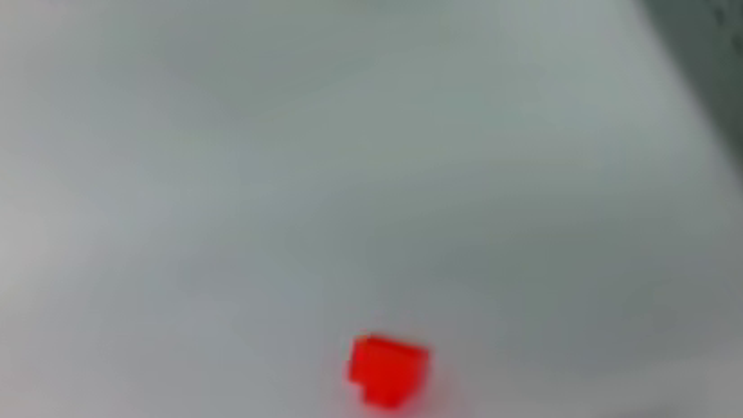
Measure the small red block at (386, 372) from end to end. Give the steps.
Physical size ~ 1.8 cm
Opposite edges: (349, 362), (423, 383)
Size in pixels = sqrt((423 - 349)**2 + (383 - 362)**2) = 77 px
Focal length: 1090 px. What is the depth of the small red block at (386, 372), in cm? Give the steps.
Depth = focal length * physical size / size in pixels = 1090 * 1.8 / 77 = 25.5 cm
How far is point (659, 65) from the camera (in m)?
0.32
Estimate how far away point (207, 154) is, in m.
0.31
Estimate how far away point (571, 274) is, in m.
0.28
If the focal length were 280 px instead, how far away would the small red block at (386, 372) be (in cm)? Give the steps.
Depth = focal length * physical size / size in pixels = 280 * 1.8 / 77 = 6.5 cm
